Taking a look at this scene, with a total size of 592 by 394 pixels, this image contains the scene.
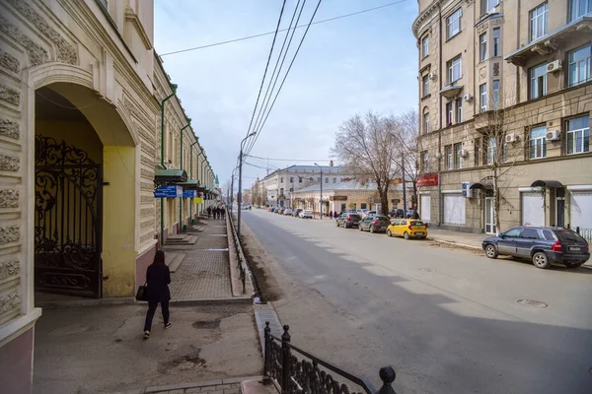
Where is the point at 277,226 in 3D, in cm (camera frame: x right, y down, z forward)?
(-186, 296, 3512)

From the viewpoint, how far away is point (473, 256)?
15.9 meters

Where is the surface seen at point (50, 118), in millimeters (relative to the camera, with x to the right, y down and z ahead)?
(-6614, -2116, 9305)

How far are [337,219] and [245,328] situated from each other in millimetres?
28992

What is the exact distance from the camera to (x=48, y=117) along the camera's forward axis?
30.1 feet

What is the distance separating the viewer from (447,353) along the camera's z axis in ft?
18.5

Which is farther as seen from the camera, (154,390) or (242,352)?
(242,352)

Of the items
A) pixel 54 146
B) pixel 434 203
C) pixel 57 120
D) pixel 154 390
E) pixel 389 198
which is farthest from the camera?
pixel 389 198

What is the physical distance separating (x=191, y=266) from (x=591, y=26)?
69.7ft

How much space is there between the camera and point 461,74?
2573cm

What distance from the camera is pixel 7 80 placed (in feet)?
11.2

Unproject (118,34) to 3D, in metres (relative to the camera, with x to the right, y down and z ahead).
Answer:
(-3.43, -3.14, 6.68)

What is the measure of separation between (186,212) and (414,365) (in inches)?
1025

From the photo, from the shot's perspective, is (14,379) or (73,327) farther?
(73,327)

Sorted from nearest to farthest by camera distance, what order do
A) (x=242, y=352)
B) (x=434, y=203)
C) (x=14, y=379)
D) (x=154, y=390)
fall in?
1. (x=14, y=379)
2. (x=154, y=390)
3. (x=242, y=352)
4. (x=434, y=203)

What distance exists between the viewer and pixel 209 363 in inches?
207

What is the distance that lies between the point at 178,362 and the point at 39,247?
5650 millimetres

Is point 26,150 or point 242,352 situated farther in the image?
point 242,352

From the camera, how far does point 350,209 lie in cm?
5394

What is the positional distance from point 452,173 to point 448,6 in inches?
510

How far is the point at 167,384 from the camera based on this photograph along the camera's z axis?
4598 mm

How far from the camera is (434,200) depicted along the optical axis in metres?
29.2

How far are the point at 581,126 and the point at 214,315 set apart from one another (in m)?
20.1
